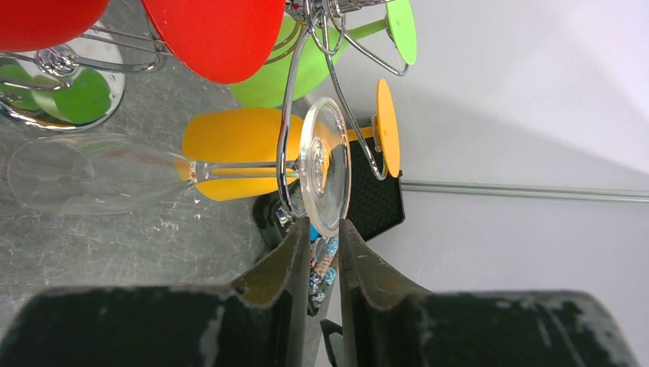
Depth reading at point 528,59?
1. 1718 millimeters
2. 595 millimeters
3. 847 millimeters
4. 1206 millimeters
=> 2
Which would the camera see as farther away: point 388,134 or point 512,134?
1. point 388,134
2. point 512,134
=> 2
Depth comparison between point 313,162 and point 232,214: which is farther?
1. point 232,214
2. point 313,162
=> 1
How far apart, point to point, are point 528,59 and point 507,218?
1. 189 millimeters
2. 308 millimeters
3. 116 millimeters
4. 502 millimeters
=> 4
